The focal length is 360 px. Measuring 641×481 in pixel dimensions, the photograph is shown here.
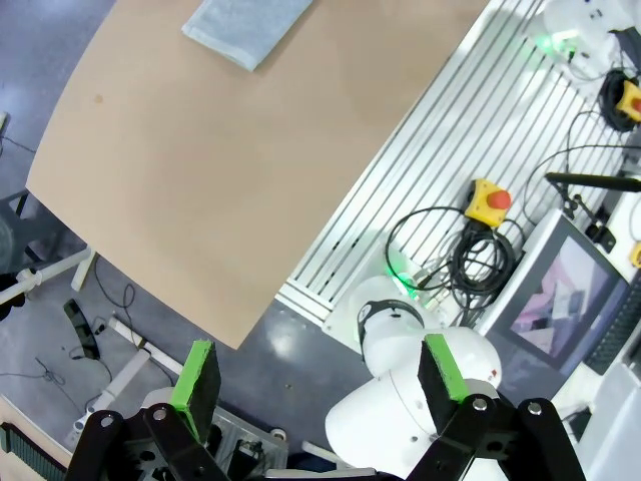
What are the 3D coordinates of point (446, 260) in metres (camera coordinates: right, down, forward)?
(0.278, 0.024, 0.761)

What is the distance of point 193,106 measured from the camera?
572 mm

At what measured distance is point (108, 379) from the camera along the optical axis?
1734 mm

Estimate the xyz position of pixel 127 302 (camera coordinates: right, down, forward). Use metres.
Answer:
(-0.945, 0.263, 1.626)

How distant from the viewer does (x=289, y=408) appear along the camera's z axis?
5.724 ft

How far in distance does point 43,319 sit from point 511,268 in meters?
2.261

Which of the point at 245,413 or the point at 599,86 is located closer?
the point at 599,86

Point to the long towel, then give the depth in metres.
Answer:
(245,27), 0.535 metres

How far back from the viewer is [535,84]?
0.662 m

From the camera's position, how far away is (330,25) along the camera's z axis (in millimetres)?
532

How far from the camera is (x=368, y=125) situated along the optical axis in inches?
22.51

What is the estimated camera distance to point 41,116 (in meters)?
1.411

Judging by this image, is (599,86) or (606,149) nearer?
(599,86)

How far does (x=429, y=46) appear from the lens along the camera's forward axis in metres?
0.534

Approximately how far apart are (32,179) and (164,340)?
1.227 meters

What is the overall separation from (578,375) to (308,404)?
1.305 metres

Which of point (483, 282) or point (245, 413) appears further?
point (245, 413)

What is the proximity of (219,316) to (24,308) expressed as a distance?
6.155 ft
